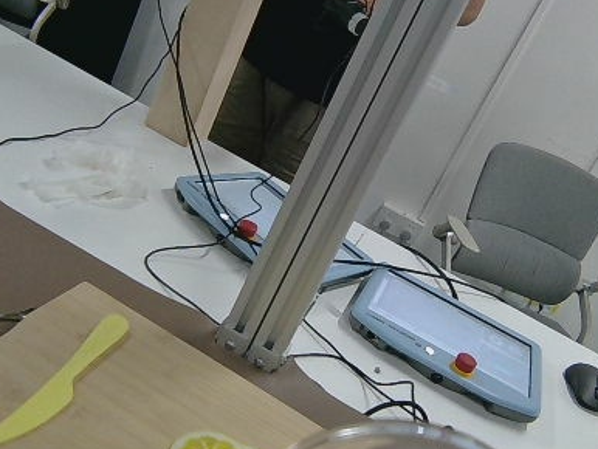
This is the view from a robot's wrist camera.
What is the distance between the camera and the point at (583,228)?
2.15 m

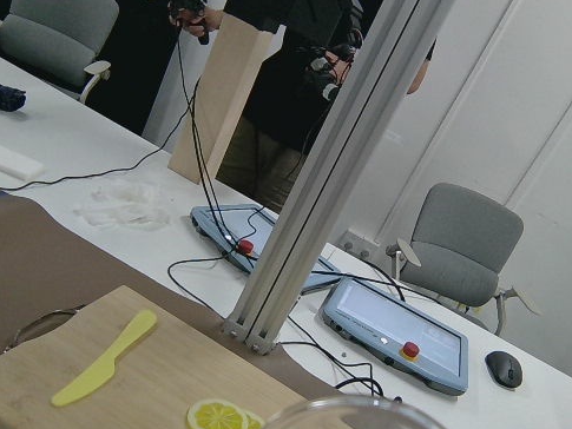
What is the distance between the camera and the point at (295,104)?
1.57 m

